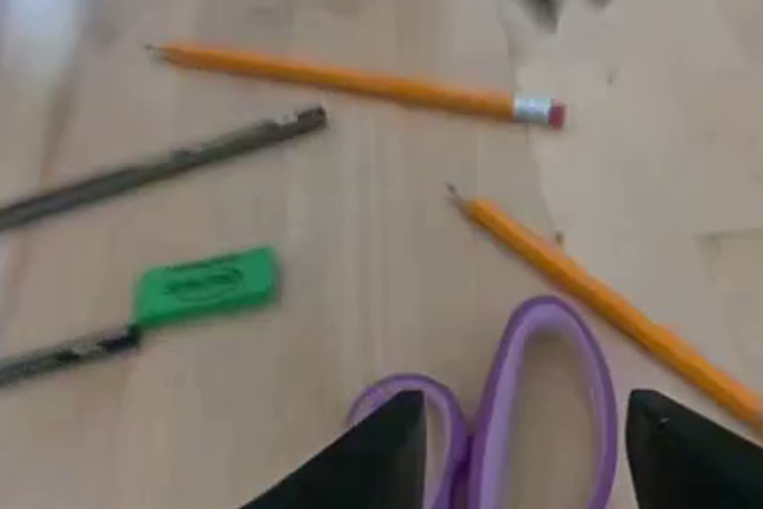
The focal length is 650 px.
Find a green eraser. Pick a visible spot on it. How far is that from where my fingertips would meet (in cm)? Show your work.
Where the fingertips would meet: pixel (527, 412), depth ≈ 10.9 cm
Green eraser: pixel (204, 284), depth ≈ 21.6 cm
Forward = object depth - fingertip depth = 21.6 - 10.9 = 10.7 cm
Right of the fingertips ≈ -9.7 cm
Down from the fingertips ≈ -2.4 cm
Straight-line distance = √(forward² + right² + down²) = √(10.7² + (-9.7)² + (-2.4)²) = 14.6 cm
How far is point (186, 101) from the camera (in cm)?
27.4
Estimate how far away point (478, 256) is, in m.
0.221
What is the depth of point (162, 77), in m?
0.284
